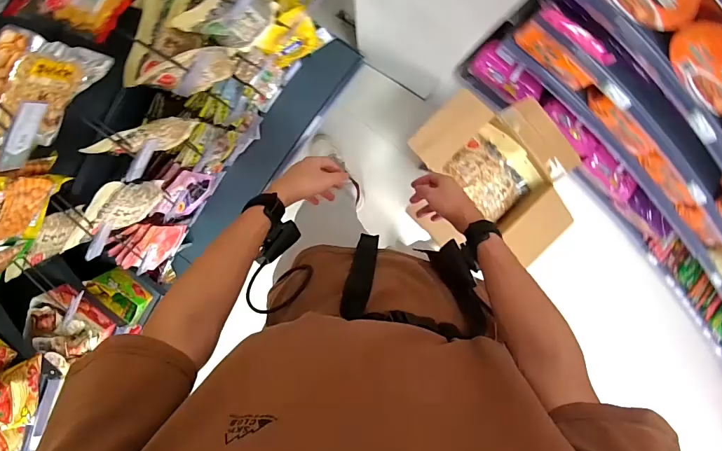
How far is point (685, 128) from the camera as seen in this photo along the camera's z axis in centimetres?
75.6

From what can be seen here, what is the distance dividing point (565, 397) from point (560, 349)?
0.061 metres

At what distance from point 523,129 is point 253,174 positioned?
0.793 metres

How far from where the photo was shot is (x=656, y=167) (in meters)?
0.953

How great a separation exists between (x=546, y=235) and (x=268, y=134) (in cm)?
88.7

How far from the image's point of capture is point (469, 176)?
116.6 cm

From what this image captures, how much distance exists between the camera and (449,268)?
600 millimetres

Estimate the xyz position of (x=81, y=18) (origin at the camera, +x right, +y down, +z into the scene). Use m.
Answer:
(-0.397, -0.323, 0.488)

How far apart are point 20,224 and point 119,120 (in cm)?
49.0

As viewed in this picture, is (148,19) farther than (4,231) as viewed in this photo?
Yes

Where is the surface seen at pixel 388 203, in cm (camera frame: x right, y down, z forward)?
(9.4, -7.6, 151.5)

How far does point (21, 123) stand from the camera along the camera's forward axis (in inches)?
12.81

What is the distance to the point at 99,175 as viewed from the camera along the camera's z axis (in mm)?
1006

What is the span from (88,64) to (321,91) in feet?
3.015

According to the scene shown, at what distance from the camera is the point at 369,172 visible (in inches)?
58.43

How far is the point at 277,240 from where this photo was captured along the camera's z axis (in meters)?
0.578

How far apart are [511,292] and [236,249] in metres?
0.318

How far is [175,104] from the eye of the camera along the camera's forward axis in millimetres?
969

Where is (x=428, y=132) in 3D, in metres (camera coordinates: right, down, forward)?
(0.172, -0.241, 1.091)
